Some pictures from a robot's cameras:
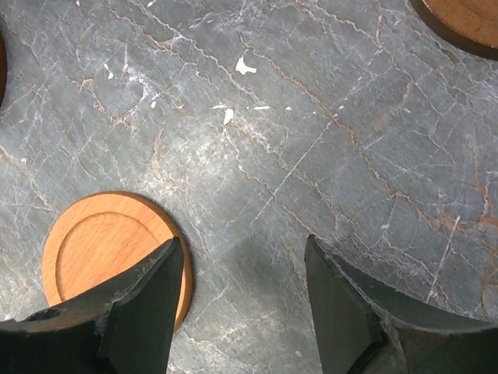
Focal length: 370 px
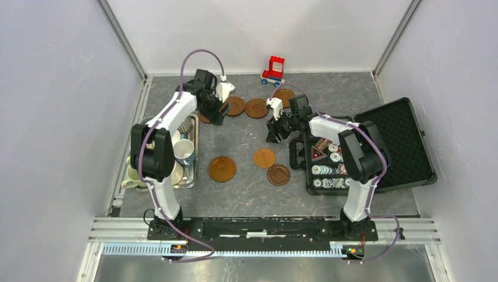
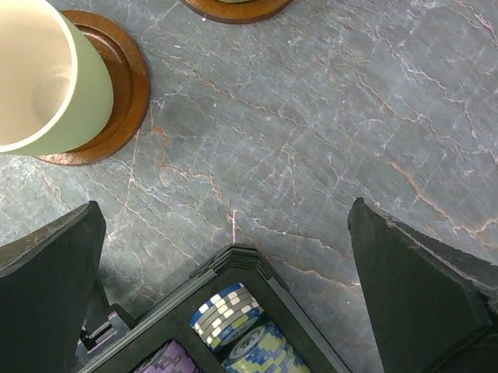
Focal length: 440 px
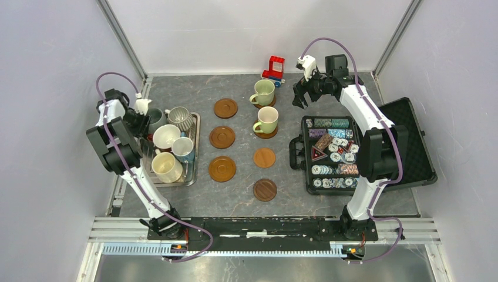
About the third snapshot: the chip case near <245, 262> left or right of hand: right
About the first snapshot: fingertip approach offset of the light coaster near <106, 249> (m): 0.024
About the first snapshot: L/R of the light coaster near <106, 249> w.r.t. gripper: left
